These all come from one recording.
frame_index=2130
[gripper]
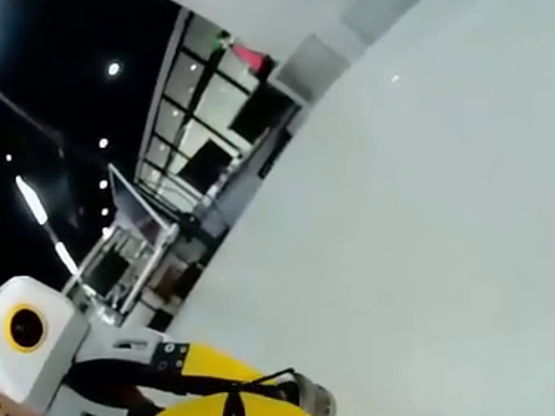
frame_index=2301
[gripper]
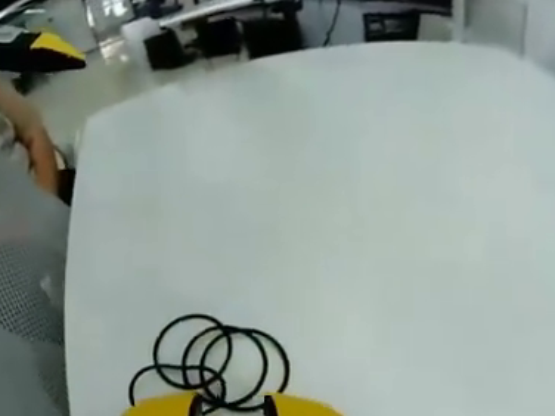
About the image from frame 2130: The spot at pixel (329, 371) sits 5.7 inches from the camera.
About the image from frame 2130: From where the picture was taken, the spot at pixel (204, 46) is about 128.8 inches away.
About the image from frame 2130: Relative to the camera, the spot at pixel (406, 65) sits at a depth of 16.2 inches.
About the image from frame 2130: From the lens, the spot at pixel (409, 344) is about 4.6 inches away.
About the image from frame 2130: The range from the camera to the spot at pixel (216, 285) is 19.3 inches.
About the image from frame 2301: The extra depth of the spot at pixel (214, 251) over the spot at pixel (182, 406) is 4.4 inches.
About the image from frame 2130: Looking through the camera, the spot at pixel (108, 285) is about 122.6 inches away.
